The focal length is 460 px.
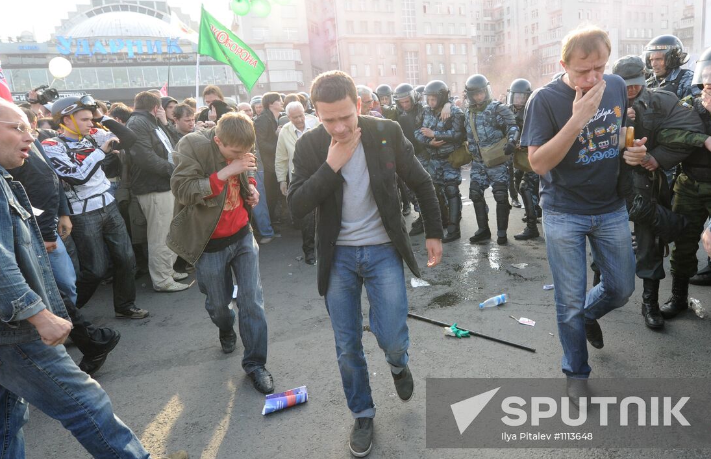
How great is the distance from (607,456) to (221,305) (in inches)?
111

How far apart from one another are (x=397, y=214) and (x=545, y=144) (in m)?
0.91

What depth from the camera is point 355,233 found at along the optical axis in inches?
103

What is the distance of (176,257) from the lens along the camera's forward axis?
20.5 feet

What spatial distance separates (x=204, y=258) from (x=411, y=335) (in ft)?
6.08

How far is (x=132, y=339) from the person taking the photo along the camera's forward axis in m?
4.70

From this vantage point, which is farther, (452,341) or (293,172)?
(452,341)

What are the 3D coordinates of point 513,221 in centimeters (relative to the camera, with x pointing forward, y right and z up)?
(771, 271, 13)

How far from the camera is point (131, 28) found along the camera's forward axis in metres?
62.8

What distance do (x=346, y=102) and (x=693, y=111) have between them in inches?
117

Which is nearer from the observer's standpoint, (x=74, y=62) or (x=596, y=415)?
(x=596, y=415)

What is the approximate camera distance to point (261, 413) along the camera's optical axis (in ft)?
10.7

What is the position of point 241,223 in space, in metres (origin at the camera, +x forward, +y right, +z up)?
(3.64, -0.86, 0.05)

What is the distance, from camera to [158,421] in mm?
3318

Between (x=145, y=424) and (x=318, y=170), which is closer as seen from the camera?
(x=318, y=170)

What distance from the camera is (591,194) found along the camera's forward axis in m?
2.60

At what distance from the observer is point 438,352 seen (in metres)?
3.75

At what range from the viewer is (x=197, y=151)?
11.6ft

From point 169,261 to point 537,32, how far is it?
75418 mm

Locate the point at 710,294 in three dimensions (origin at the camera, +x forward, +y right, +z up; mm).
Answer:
(4237, 3456, -633)

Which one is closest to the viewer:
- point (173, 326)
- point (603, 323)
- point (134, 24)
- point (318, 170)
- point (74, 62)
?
point (318, 170)

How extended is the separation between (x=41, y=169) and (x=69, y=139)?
1.43 m

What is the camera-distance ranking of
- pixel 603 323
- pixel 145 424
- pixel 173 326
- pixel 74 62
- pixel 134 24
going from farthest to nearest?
pixel 134 24 > pixel 74 62 > pixel 173 326 > pixel 603 323 > pixel 145 424
